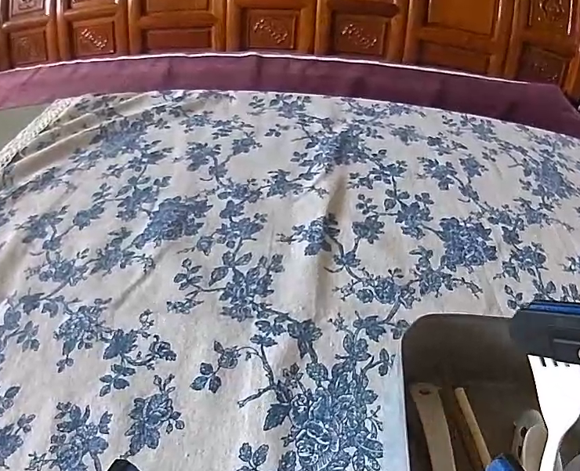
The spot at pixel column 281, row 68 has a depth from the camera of 1030mm.
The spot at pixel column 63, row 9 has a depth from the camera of 1148mm.
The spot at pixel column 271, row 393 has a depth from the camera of 247mm.
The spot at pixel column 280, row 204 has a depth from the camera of 394mm.
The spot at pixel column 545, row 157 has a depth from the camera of 513mm.
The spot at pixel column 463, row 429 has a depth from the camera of 211mm.
